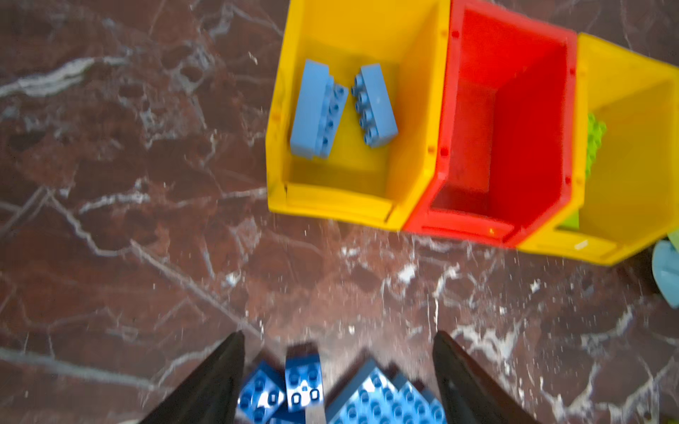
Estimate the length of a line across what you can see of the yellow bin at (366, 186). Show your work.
Real size ≈ 12.2 cm
Edge pixels: (272, 100), (439, 117)
Apparent size = √((439 − 272)² + (117 − 100)²) = 168 px
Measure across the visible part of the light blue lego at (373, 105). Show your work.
Real size ≈ 3.4 cm
Edge pixels: (356, 110), (389, 101)
Apparent size = √((389 − 356)² + (110 − 101)²) = 34 px
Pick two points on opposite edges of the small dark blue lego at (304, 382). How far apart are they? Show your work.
Real size ≈ 3.1 cm
Edge pixels: (286, 384), (322, 381)
Apparent size = √((322 − 286)² + (384 − 381)²) = 36 px
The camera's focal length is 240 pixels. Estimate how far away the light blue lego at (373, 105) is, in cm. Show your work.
Depth = focal length × real size / apparent size = 240 × 3.4 / 34 = 24.0 cm
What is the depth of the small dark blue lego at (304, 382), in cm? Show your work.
Depth = focal length × real size / apparent size = 240 × 3.1 / 36 = 20.7 cm
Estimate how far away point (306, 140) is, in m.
0.183
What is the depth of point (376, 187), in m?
0.248
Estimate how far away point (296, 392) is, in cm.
20.6
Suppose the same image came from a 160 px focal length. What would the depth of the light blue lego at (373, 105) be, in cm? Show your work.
Depth = focal length × real size / apparent size = 160 × 3.4 / 34 = 16.0 cm
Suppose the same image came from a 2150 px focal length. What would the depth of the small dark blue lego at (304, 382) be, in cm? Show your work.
Depth = focal length × real size / apparent size = 2150 × 3.1 / 36 = 185.1 cm
